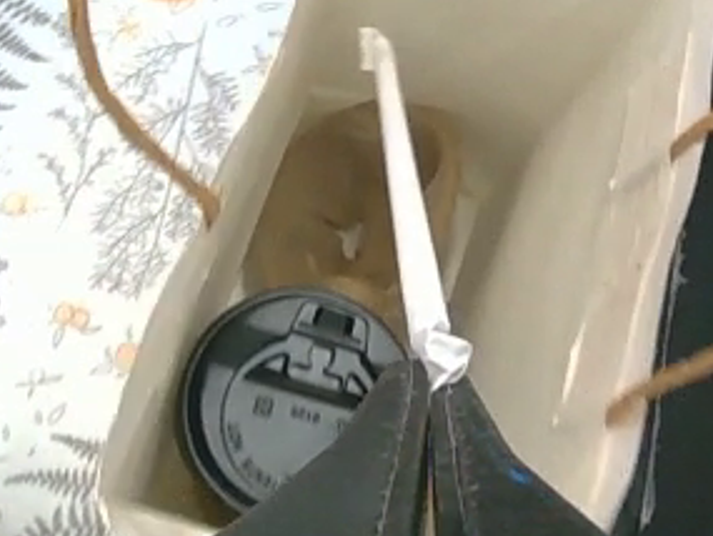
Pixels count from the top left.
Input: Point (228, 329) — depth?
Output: About 35.9 centimetres
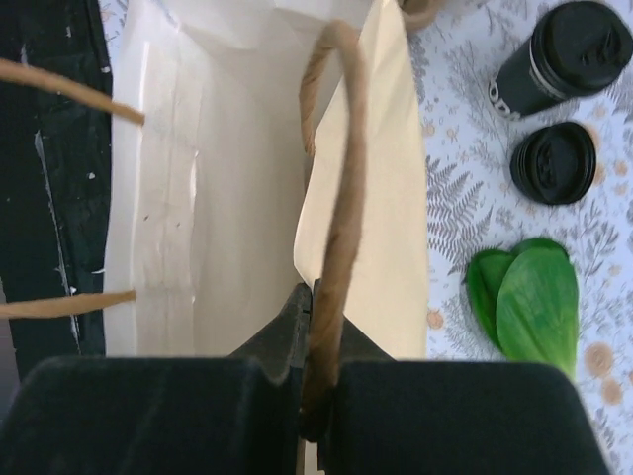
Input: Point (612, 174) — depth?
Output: About 47.1 centimetres
